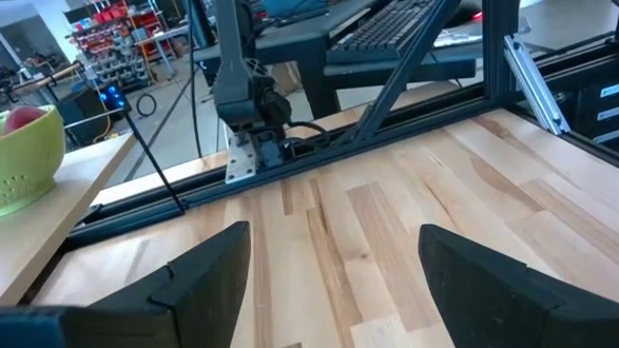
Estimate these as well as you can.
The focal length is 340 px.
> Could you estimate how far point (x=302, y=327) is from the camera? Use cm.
The photo places point (x=302, y=327) at a depth of 30.7 centimeters.
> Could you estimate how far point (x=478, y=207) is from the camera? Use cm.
The photo places point (x=478, y=207) at a depth of 37.0 centimeters.
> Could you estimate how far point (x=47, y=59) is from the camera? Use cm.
The photo places point (x=47, y=59) at a depth of 380.4 centimeters.
